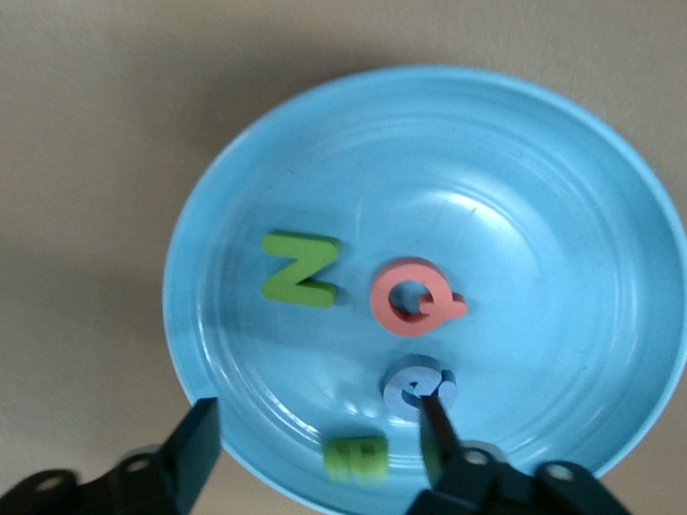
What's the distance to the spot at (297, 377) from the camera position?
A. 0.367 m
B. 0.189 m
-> B. 0.189 m
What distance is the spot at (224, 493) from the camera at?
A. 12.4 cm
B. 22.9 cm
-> B. 22.9 cm
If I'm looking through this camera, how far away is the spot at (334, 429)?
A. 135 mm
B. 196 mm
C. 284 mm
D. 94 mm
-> B. 196 mm
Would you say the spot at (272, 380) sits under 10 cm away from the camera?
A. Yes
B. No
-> B. No
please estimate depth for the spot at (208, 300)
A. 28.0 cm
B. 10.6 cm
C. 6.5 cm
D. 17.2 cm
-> D. 17.2 cm
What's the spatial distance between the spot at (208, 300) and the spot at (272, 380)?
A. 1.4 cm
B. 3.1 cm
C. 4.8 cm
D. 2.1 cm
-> C. 4.8 cm
